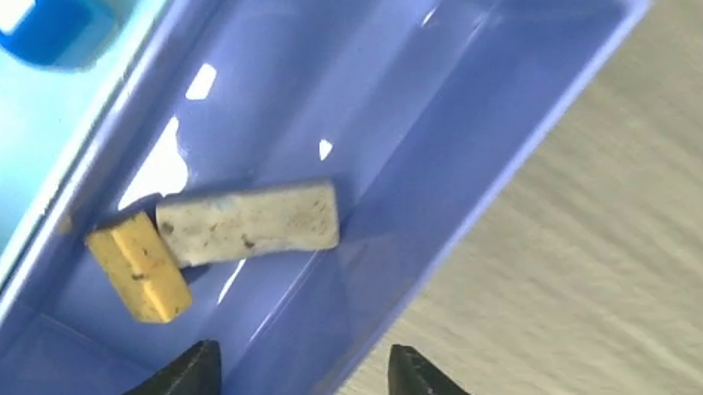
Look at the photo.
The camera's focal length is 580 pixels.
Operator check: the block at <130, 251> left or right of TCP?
left
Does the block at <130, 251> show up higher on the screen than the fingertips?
yes
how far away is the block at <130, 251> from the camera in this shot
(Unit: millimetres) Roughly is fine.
164
